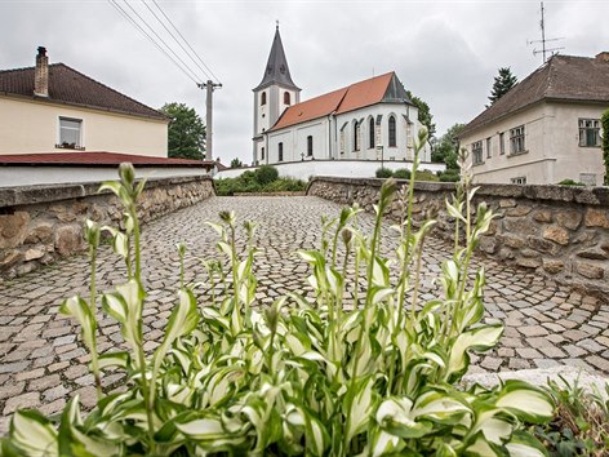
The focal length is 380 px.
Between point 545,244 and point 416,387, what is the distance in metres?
3.21

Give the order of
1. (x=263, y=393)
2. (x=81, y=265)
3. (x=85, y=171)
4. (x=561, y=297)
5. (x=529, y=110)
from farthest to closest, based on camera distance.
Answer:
(x=529, y=110), (x=85, y=171), (x=81, y=265), (x=561, y=297), (x=263, y=393)

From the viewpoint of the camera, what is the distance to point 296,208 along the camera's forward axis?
32.1 ft

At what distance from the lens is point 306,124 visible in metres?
39.1

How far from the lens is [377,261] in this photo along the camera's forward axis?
1.21 metres

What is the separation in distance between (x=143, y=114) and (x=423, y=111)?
33073 millimetres

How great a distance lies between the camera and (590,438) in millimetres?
1065

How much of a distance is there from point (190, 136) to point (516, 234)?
153 feet

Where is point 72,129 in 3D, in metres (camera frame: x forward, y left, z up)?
(19.39, 11.21, 4.83)

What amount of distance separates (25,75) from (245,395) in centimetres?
2482

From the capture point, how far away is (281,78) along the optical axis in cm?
4397

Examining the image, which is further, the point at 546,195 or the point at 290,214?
the point at 290,214

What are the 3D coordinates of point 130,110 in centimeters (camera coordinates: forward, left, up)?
(2029, 888, 611)

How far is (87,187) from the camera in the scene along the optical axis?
15.9 feet

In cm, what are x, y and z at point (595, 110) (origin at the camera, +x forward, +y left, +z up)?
(1708, -1404, 570)

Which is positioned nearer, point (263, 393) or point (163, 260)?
point (263, 393)

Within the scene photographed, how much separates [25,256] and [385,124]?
31542 millimetres

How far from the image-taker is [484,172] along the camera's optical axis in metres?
22.5

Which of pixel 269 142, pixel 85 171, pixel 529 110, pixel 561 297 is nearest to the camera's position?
pixel 561 297

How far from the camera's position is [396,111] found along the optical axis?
32468 millimetres

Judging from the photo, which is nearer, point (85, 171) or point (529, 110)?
point (85, 171)

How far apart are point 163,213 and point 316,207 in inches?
150

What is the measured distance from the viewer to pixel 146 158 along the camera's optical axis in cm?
1964
